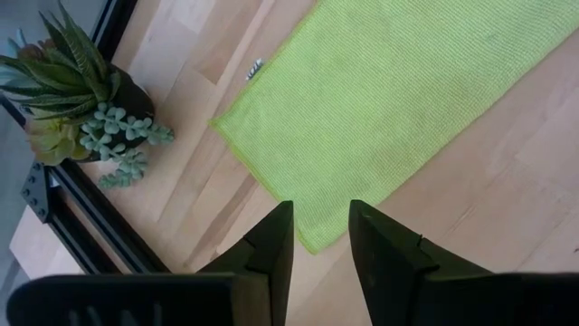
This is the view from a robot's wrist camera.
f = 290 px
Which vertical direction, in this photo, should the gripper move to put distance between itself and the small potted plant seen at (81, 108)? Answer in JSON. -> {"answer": "down"}
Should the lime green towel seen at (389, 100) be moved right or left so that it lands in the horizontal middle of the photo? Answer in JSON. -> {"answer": "left"}
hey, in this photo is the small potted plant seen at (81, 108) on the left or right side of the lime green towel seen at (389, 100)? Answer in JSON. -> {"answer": "left"}
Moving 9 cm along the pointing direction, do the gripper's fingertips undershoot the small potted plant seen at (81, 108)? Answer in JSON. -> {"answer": true}
